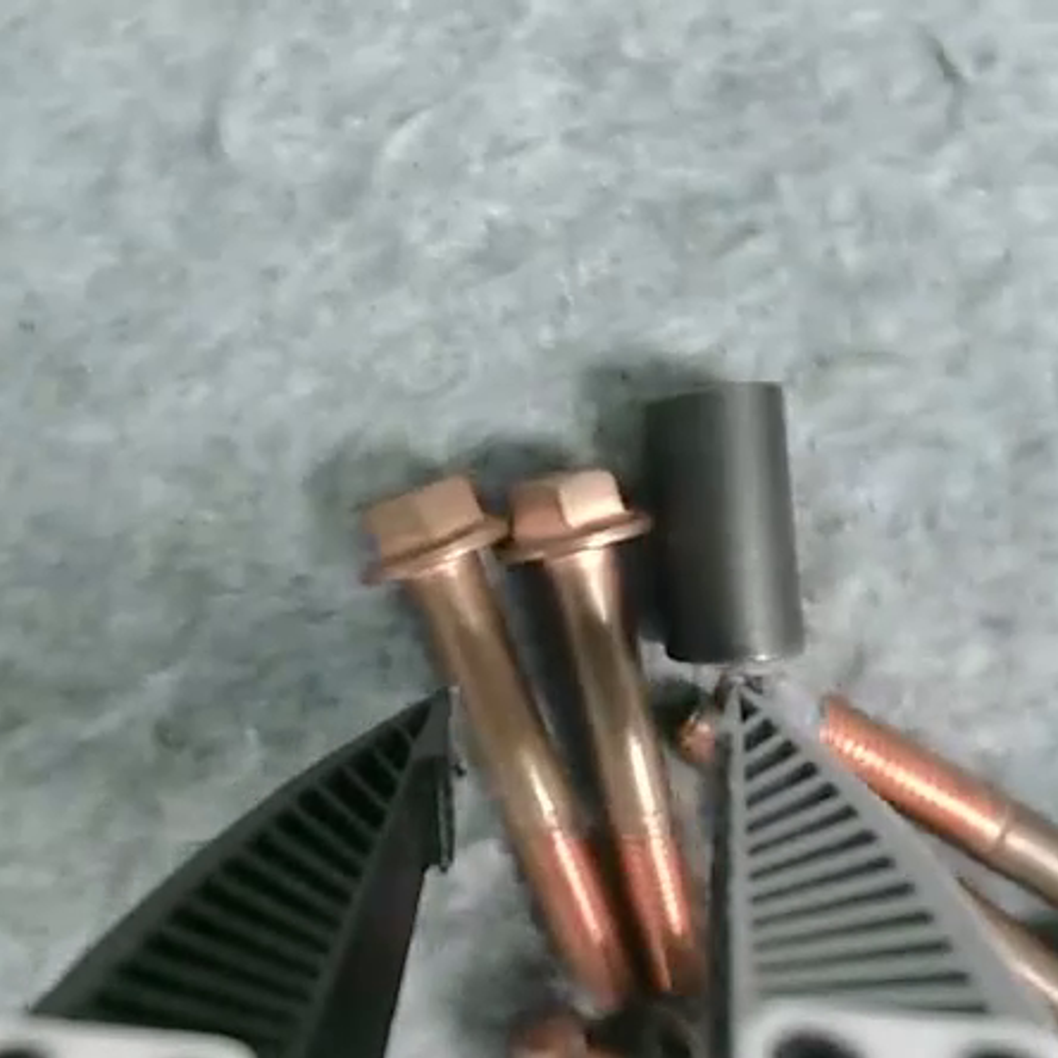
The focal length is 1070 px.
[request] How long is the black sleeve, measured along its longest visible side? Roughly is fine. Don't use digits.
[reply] thirty-three millimetres
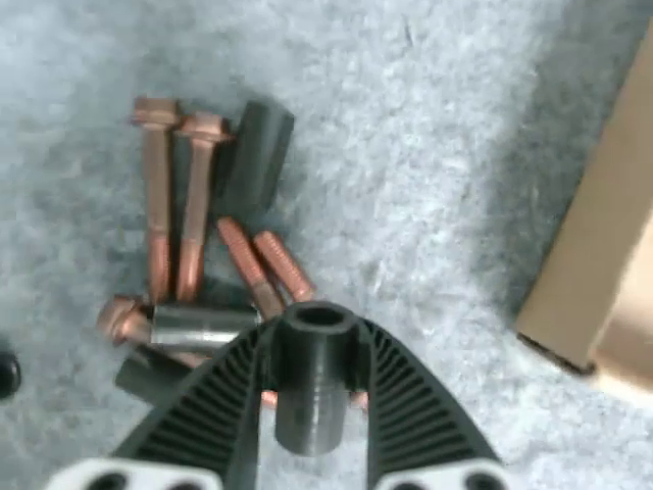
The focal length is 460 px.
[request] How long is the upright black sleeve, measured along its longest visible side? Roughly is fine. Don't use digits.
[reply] forty millimetres
